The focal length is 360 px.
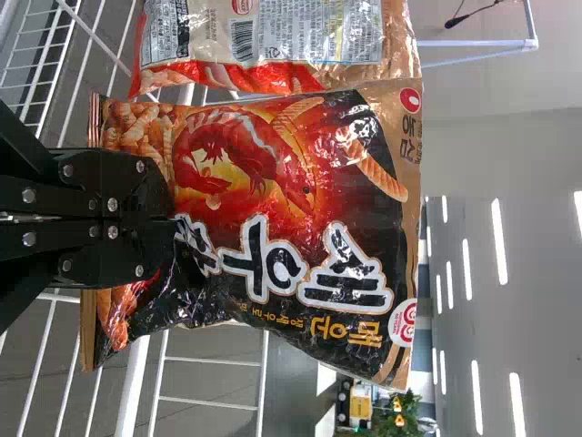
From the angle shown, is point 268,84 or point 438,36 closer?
point 268,84

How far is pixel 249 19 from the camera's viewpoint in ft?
0.835

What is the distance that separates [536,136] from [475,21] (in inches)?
20.18

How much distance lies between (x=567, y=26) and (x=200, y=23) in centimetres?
160.0

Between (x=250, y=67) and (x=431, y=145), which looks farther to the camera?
(x=431, y=145)

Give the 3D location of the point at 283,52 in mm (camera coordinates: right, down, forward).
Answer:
(-8, -113, 247)

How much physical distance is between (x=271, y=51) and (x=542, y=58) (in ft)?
4.801

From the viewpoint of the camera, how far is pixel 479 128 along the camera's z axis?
1.331 meters

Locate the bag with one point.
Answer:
(291,209)

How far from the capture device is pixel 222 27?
0.257m

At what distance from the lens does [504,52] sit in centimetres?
112.9

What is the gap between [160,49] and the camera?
0.798ft

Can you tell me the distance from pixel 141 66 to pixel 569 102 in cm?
146.1

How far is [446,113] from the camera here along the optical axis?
4.325ft

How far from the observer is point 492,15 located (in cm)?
139.1

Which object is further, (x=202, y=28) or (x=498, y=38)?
(x=498, y=38)

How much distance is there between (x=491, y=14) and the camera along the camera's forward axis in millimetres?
1394

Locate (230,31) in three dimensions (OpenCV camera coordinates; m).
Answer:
(-0.046, -0.133, 0.255)
